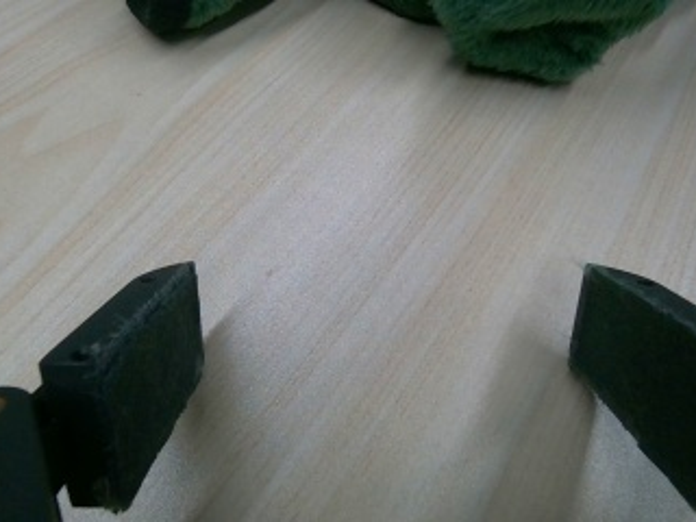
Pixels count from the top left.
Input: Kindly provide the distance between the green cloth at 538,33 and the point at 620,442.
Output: 10.8cm
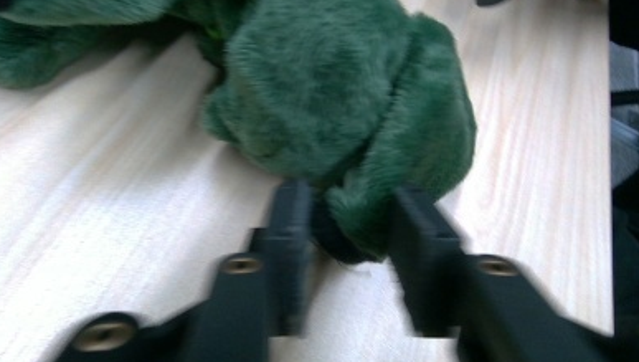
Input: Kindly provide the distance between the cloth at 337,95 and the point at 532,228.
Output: 13.3cm
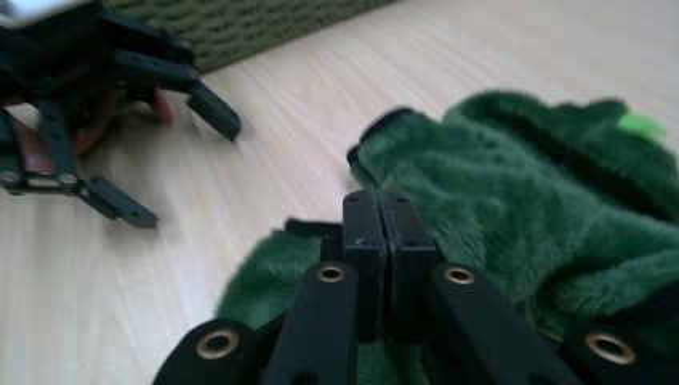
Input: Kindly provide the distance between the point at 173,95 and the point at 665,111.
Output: 37.1cm
